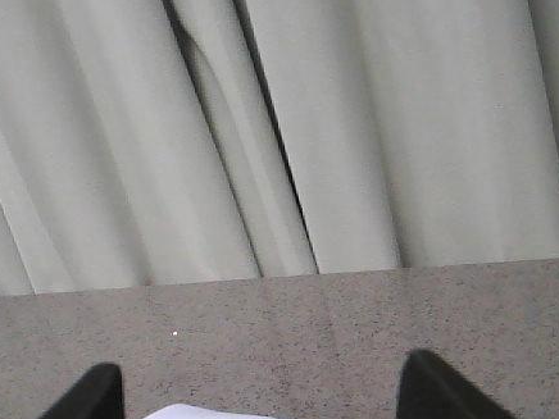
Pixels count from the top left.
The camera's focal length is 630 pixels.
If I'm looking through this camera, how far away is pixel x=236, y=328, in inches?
25.5 in
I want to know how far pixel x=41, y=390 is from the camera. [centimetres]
63.2 cm
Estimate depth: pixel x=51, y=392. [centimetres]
62.0 cm
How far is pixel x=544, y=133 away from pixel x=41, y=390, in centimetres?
54.8 cm
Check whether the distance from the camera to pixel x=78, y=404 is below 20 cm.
yep
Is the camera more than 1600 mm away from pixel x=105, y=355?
nope
